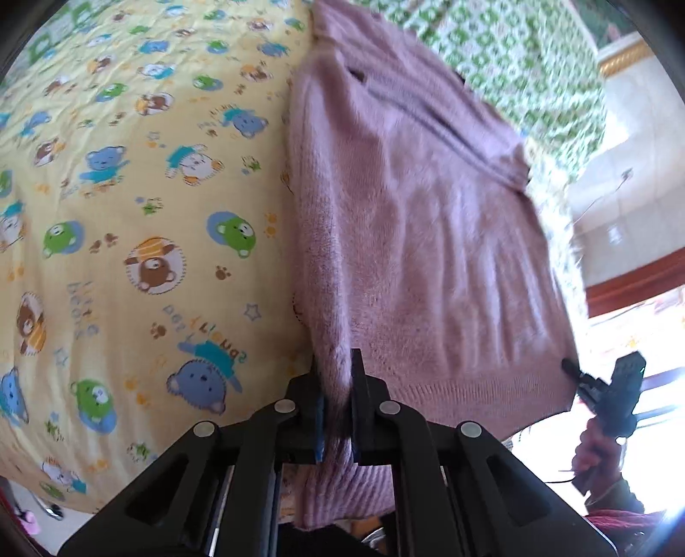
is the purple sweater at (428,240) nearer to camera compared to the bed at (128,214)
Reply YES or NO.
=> NO
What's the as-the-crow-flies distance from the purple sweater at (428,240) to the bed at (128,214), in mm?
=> 230
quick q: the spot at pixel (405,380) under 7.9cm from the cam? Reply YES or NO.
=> NO
